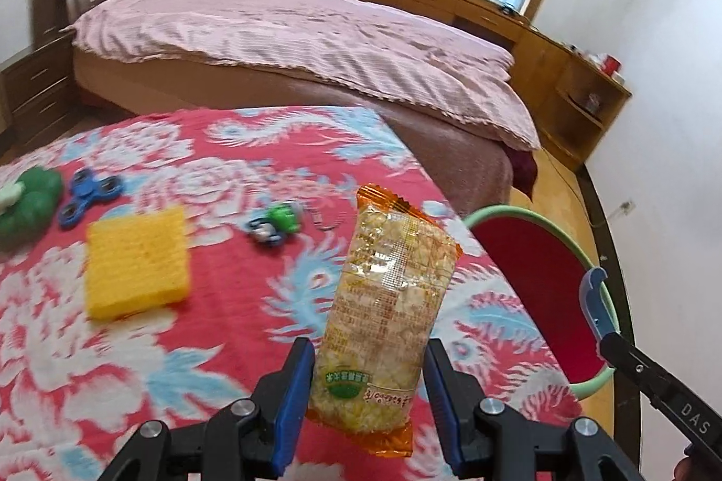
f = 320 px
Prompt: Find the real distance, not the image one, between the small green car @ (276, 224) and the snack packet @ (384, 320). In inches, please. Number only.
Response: 5.4

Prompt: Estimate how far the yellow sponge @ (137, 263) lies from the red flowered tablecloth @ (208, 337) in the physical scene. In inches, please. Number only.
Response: 2.7

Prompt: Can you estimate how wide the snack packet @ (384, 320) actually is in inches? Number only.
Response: 1.5

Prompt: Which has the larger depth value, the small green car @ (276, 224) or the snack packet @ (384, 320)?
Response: small green car

